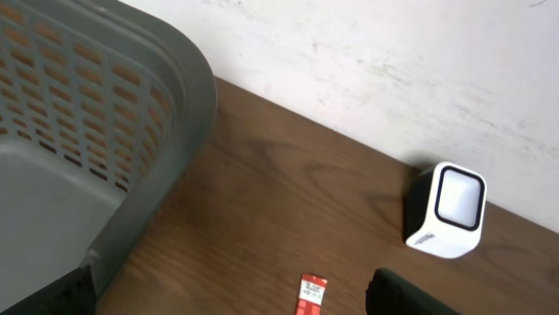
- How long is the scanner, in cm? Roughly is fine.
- 14 cm
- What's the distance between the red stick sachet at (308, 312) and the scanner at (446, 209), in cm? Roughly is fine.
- 25 cm
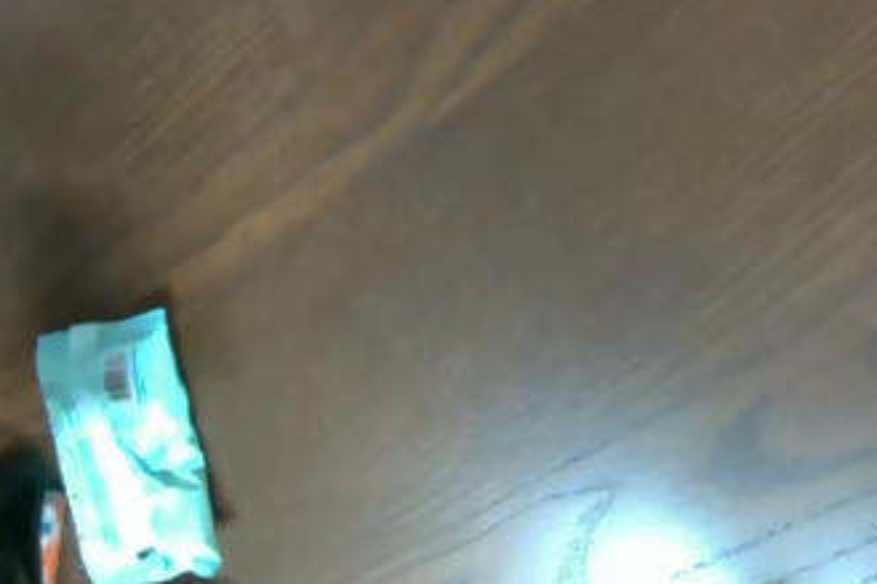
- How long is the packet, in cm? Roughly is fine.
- 13 cm
